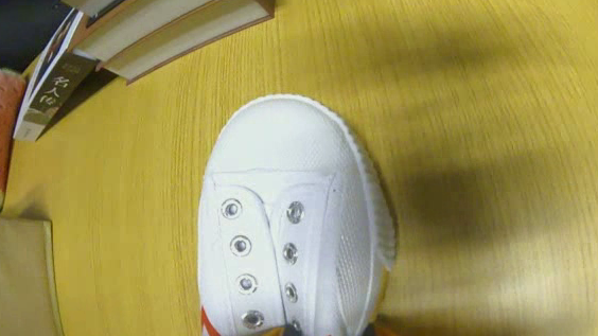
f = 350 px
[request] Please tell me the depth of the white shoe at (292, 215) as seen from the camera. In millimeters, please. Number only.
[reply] 146
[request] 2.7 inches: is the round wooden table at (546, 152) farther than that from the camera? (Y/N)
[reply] Y
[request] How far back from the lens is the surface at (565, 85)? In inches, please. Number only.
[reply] 5.4
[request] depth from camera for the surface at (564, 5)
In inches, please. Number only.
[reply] 5.7
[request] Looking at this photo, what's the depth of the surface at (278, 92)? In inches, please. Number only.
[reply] 8.6
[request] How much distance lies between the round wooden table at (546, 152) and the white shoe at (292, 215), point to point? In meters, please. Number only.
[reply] 0.126
